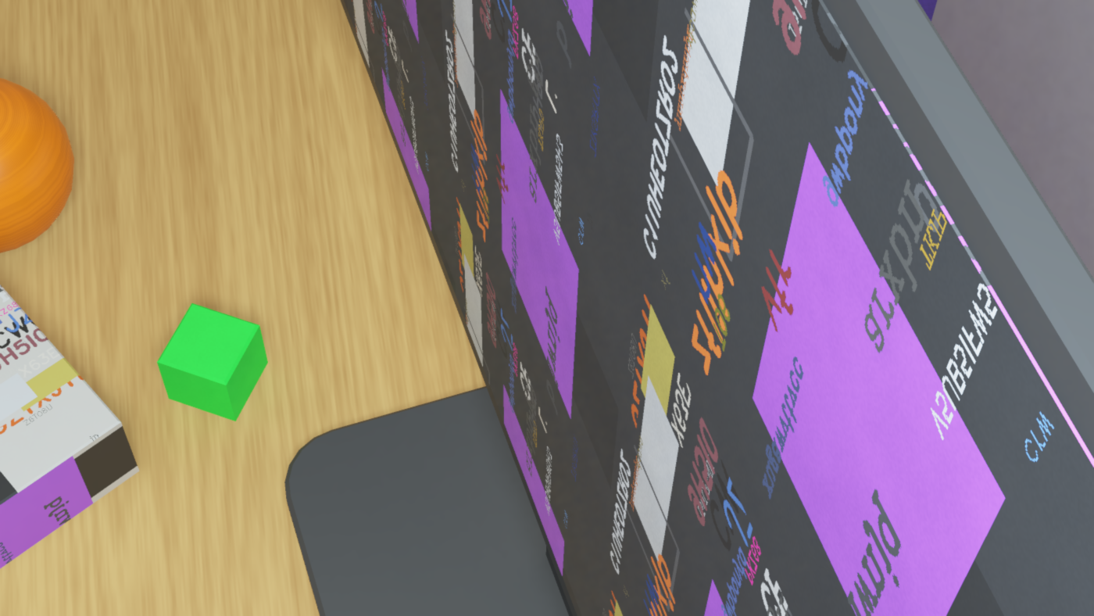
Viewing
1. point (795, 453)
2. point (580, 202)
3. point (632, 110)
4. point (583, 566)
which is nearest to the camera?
point (795, 453)

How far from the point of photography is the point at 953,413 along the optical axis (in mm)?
237

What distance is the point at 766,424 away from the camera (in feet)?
1.052

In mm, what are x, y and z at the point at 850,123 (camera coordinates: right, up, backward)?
(43, 26, -245)

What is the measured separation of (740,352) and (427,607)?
1.192 ft

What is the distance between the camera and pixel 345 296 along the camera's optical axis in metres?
0.754

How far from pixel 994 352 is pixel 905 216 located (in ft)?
0.083

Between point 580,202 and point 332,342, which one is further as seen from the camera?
point 332,342

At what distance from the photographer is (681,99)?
318mm

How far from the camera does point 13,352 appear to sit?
0.686 meters

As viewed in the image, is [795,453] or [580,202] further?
[580,202]

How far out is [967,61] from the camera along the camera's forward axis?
126.2 centimetres

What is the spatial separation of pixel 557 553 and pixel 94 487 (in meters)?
0.211

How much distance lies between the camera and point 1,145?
0.714 meters

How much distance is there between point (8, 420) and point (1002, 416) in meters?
0.522

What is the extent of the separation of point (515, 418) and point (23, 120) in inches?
10.70

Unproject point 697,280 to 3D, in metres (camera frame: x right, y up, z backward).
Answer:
(0.030, 0.005, -0.339)

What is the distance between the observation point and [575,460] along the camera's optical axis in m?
0.510

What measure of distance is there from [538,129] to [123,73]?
0.440 metres

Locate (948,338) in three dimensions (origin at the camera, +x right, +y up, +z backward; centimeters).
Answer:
(5.4, -0.4, -23.2)

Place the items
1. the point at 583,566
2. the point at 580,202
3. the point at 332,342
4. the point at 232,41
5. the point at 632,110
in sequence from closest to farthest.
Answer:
the point at 632,110 < the point at 580,202 < the point at 583,566 < the point at 332,342 < the point at 232,41

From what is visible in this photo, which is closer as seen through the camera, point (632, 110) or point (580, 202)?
point (632, 110)

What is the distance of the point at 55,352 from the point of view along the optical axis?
68.7 cm
